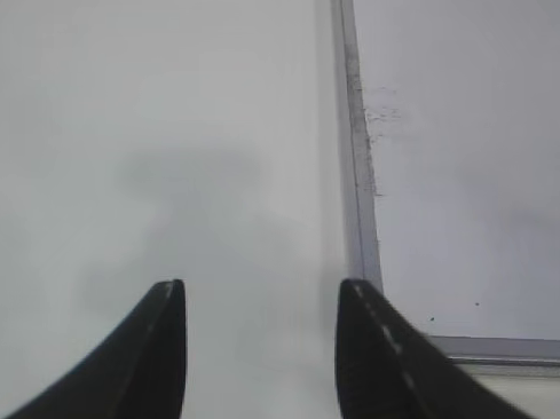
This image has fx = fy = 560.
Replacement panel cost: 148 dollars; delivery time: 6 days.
Please give distance of the point at (355, 127) from the point at (113, 145). I need it in meters.
Answer: Approx. 0.182 m
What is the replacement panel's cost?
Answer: 148 dollars
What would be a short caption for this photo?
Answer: Robot gripper over a pale, bare surface
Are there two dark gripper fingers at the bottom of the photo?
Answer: Yes, there are two.
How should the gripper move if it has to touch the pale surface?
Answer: Slowly and lightly, to avoid scratching it.
